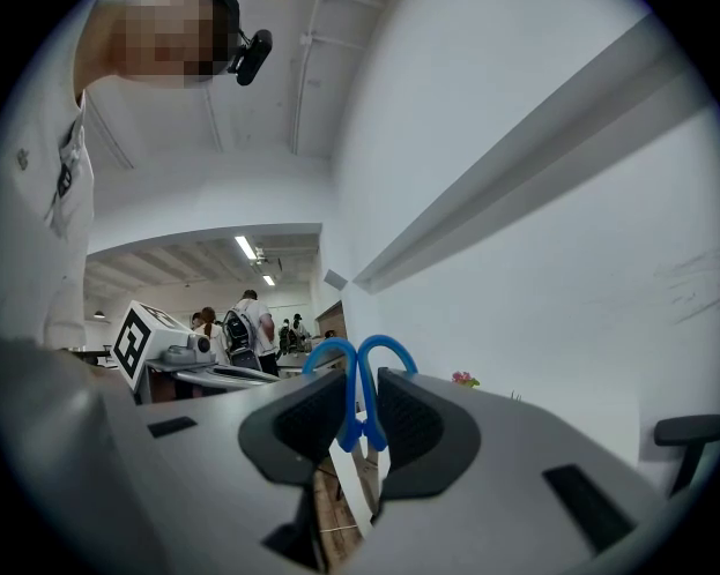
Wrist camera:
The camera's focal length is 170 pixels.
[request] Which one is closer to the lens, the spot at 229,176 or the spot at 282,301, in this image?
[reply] Looking at the spot at 229,176 and the spot at 282,301, the camera sits closer to the spot at 229,176.
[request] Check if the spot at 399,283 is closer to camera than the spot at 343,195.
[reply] Yep
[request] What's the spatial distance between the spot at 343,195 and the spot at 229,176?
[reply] Between the spot at 343,195 and the spot at 229,176, the distance is 1.38 m.
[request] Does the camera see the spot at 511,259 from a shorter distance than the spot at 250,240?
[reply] Yep
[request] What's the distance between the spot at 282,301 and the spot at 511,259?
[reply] Taking depth into account, the spot at 282,301 and the spot at 511,259 are 5.70 m apart.
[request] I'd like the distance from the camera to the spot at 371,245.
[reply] The camera sees the spot at 371,245 at a depth of 1.04 m.
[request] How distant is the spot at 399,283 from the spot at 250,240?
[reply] The distance of the spot at 250,240 from the spot at 399,283 is about 3.46 m.
